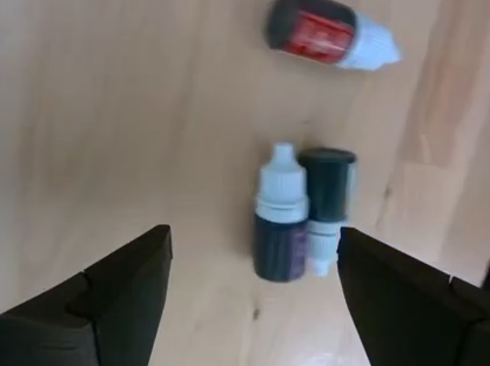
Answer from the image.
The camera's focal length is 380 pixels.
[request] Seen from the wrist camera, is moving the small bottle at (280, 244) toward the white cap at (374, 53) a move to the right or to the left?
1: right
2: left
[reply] 1
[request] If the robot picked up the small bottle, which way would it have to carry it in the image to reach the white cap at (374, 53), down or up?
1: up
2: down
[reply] 1
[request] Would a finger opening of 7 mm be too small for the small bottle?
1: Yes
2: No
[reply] 1
